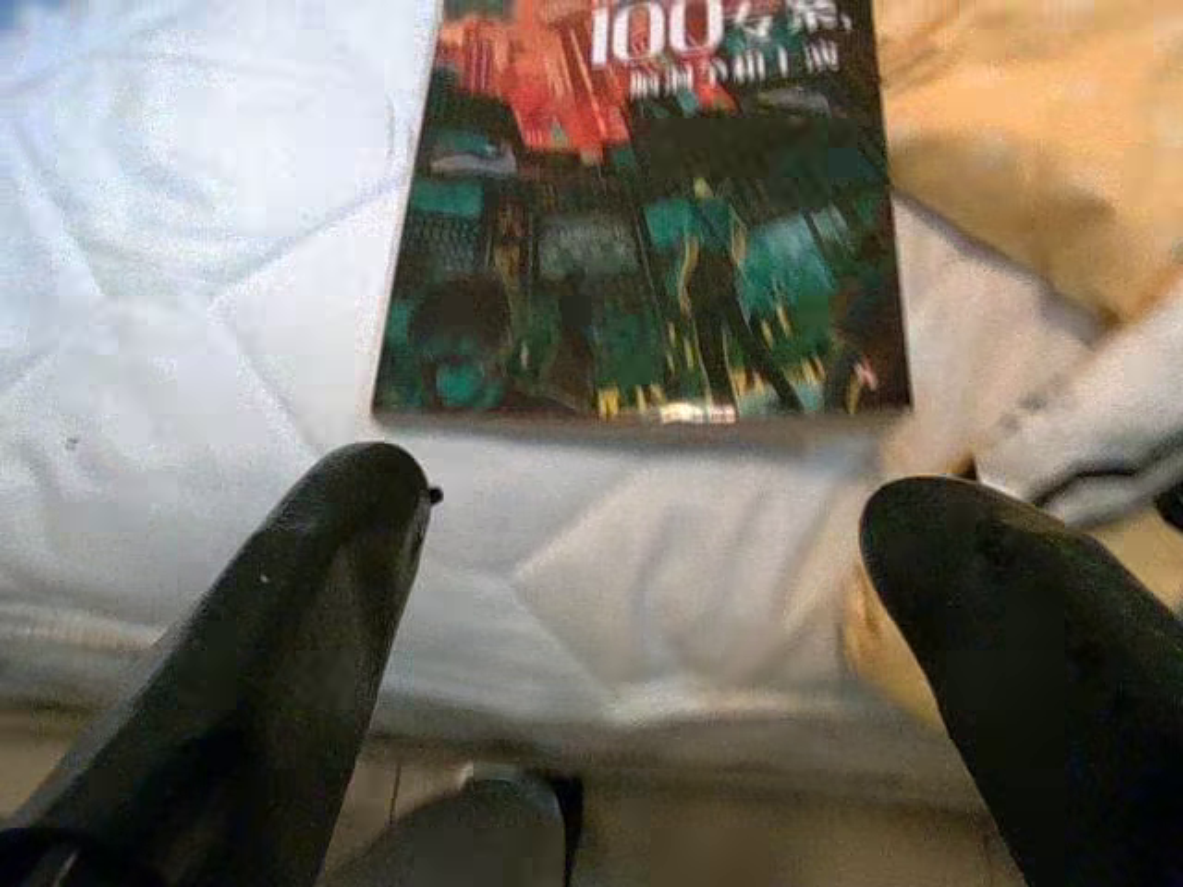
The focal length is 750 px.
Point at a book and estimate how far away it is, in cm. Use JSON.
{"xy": [651, 235], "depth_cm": 22.2}
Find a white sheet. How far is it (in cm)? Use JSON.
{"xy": [625, 601], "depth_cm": 23.6}
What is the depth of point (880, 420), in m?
0.194
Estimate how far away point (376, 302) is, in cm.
23.0
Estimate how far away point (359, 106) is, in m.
0.254
